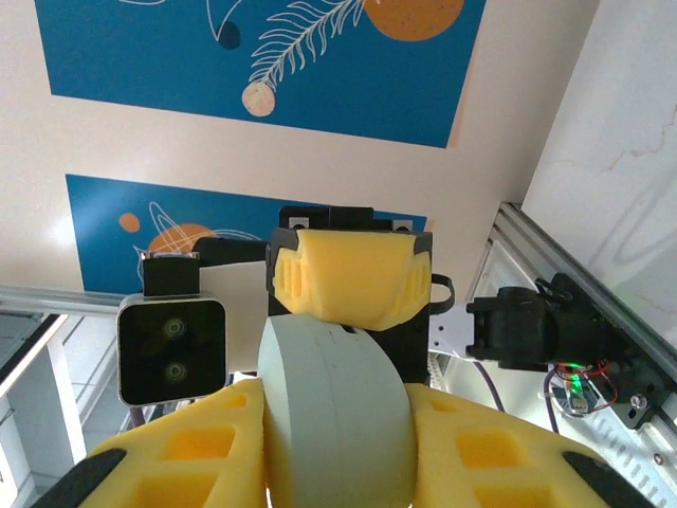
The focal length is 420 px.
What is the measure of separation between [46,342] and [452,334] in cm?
299.3

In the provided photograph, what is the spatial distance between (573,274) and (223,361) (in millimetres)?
497

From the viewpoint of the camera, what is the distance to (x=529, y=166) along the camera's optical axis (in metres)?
0.697

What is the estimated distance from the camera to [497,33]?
23.42 inches

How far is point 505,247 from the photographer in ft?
2.309

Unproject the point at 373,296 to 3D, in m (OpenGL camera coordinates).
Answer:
(0.010, -0.011, -0.106)

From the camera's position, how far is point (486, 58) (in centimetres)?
61.1

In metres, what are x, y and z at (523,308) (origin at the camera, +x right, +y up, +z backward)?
(0.193, -0.056, -0.427)

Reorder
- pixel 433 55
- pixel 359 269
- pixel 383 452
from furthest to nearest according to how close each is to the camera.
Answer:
pixel 433 55
pixel 359 269
pixel 383 452

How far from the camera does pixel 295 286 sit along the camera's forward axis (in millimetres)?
126

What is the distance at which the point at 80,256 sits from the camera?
2.446ft

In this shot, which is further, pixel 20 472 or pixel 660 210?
pixel 20 472

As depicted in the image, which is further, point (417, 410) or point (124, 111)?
point (124, 111)

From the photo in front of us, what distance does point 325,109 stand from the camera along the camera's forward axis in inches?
25.14

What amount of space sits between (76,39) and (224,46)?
20.7 centimetres

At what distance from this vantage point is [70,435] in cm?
313.9
